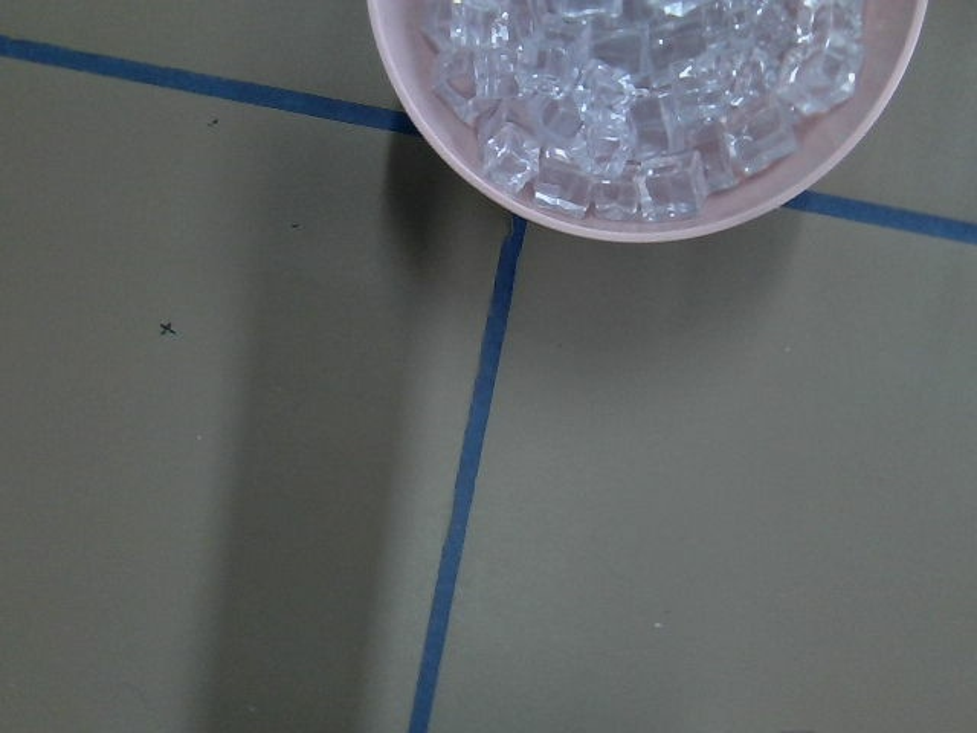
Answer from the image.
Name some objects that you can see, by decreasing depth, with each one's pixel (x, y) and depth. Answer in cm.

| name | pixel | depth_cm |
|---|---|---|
| clear plastic cube | [670, 187] | 29.8 |
| pink bowl | [892, 28] | 26.3 |

